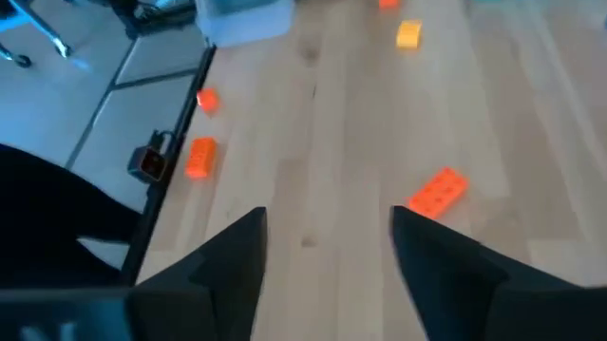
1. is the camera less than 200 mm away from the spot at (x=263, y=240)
Yes
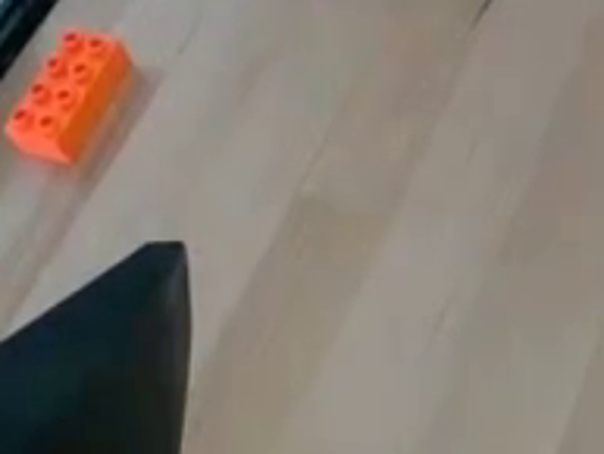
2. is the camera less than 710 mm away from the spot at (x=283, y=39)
Yes
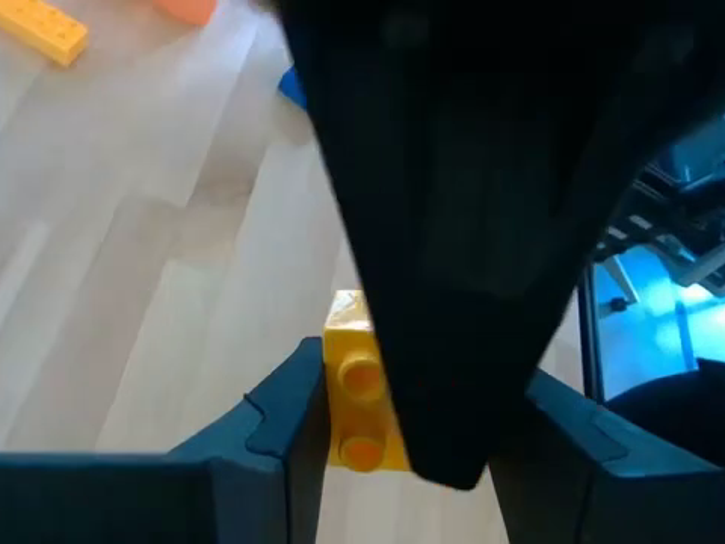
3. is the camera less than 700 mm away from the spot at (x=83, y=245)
Yes
